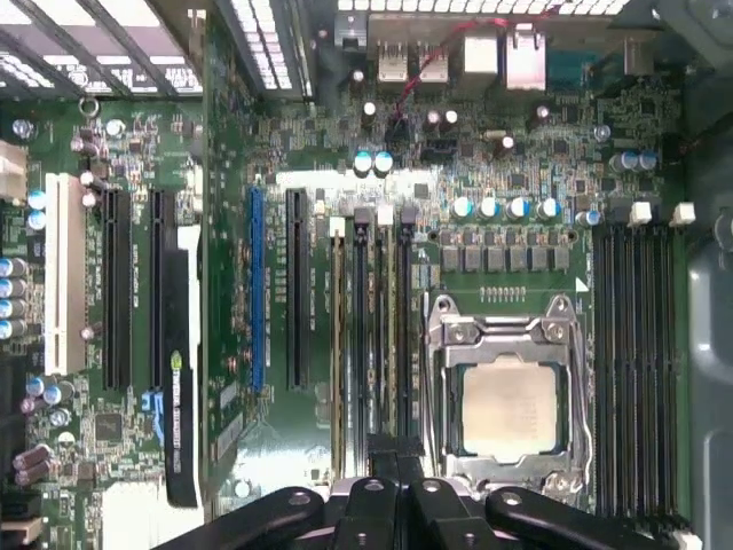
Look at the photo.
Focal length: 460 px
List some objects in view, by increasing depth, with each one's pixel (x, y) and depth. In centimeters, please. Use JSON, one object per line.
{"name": "white expansion slot", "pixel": [65, 213], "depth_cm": 19.3}
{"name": "cylindrical capacitor", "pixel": [24, 478], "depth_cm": 19.3}
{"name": "cylindrical capacitor", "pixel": [26, 460], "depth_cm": 19.4}
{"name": "cylindrical capacitor", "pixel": [79, 146], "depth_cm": 19.6}
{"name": "cylindrical capacitor", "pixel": [57, 393], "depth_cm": 19.7}
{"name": "black expansion slot", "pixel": [116, 204], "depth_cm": 19.9}
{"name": "cylindrical capacitor", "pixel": [369, 110], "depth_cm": 20.1}
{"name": "black expansion slot", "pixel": [163, 228], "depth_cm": 20.1}
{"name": "blue expansion slot", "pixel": [257, 197], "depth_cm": 20.3}
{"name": "cylindrical capacitor", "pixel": [61, 417], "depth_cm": 20.3}
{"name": "cylindrical capacitor", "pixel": [363, 162], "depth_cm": 20.4}
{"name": "cylindrical capacitor", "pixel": [383, 165], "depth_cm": 20.4}
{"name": "cylindrical capacitor", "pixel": [489, 206], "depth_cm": 20.6}
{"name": "cylindrical capacitor", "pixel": [518, 207], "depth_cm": 20.6}
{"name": "cylindrical capacitor", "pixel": [549, 209], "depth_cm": 20.7}
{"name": "black expansion slot", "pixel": [298, 319], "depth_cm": 20.7}
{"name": "cylindrical capacitor", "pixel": [591, 218], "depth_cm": 20.8}
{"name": "cylindrical capacitor", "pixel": [625, 160], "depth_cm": 20.8}

